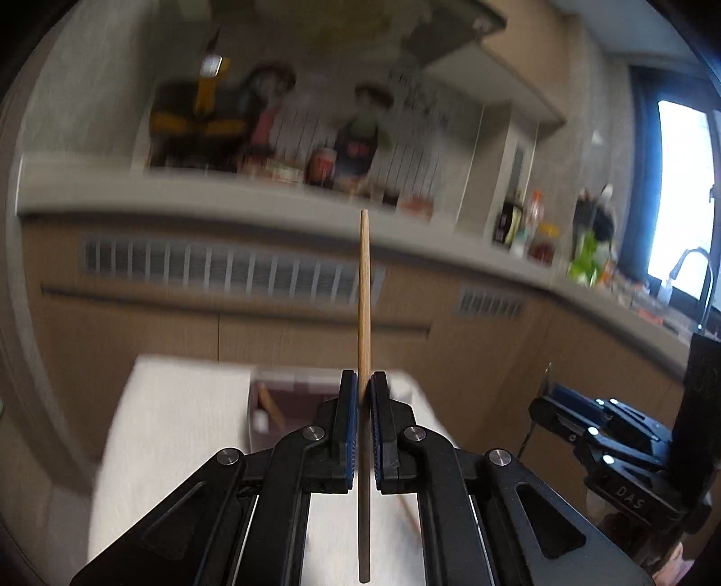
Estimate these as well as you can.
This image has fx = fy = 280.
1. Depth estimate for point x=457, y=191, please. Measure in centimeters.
Roughly 112.4 centimeters from the viewpoint.
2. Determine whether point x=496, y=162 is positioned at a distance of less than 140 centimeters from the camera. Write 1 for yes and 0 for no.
1
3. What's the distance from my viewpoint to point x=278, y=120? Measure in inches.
It's about 30.8 inches away.
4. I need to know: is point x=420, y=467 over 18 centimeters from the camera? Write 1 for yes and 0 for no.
0
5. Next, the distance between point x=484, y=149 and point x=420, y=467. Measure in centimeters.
Approximately 130.2 centimeters.
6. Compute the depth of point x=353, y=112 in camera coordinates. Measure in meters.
Looks like 0.853 meters.
